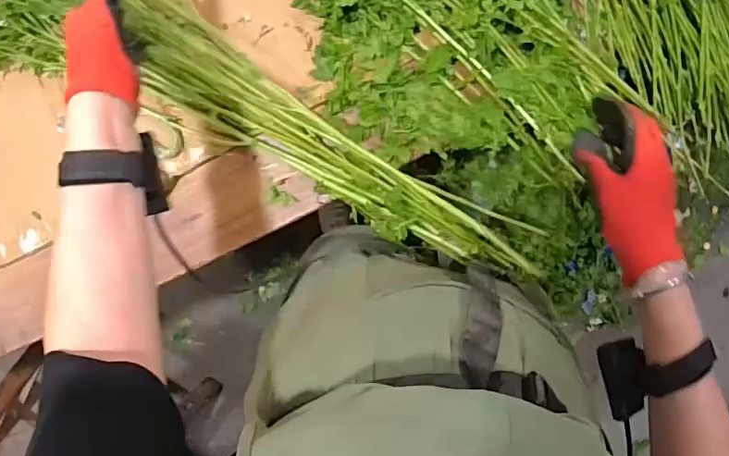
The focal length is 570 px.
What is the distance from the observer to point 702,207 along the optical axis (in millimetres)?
1343

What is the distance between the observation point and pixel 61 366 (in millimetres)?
326

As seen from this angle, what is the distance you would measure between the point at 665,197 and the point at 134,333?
16.89 inches

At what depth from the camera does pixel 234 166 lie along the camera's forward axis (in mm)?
628

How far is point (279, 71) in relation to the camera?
610 millimetres

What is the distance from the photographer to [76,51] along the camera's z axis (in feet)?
1.26

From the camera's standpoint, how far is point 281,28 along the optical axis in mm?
600

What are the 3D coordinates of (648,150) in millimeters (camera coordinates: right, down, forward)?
(238, -56, 428)

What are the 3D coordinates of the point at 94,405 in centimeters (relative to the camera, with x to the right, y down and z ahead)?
(-15.4, 11.0, 29.8)

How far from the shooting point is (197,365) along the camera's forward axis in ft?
4.75

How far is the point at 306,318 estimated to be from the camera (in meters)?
0.52

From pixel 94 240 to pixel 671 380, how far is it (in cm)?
45.6

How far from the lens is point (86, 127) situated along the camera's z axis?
0.37m

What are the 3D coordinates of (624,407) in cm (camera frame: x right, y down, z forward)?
(23.0, 16.1, 44.5)
